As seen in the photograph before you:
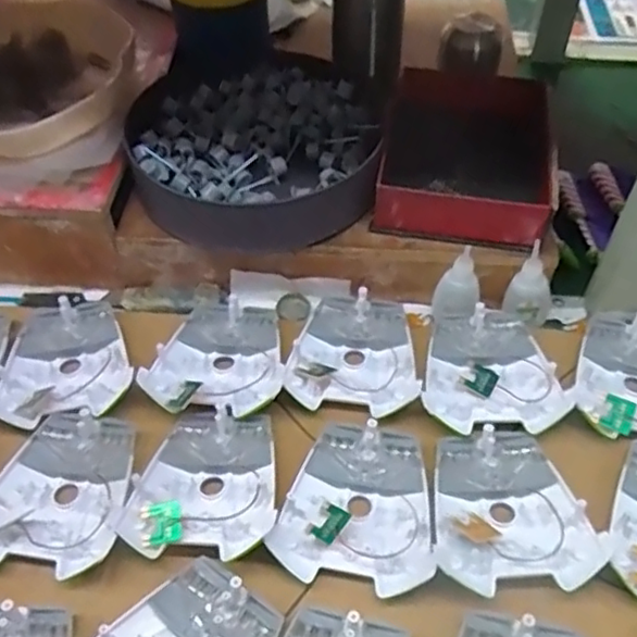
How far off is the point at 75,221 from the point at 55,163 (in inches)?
1.97

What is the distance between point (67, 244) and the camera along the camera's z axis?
550 mm

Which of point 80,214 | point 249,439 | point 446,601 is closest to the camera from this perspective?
point 446,601

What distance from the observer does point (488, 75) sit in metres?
0.653

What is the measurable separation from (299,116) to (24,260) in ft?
0.869

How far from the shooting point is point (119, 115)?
0.557 meters

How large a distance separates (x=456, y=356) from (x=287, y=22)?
1.477ft

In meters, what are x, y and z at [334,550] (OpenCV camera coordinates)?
(0.010, 0.144, 0.423)

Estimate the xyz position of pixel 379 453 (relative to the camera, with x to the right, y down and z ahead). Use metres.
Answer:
(0.042, 0.092, 0.463)

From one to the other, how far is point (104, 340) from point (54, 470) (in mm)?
115

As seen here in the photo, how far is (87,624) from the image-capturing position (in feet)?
1.316

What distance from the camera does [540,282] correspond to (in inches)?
20.59

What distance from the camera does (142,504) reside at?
43.3cm

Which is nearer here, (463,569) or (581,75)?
(463,569)

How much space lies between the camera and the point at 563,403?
46.9cm

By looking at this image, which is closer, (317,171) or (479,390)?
(479,390)

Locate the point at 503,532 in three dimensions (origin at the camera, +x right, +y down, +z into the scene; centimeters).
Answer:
(11.5, 13.2, 42.2)

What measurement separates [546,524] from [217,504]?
0.211 m

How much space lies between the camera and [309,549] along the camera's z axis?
421 mm

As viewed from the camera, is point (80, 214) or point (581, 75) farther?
point (581, 75)

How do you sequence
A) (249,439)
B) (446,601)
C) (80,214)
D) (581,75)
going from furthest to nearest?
1. (581,75)
2. (80,214)
3. (249,439)
4. (446,601)

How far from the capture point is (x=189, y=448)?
47.1 centimetres

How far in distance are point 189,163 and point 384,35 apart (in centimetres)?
22.0
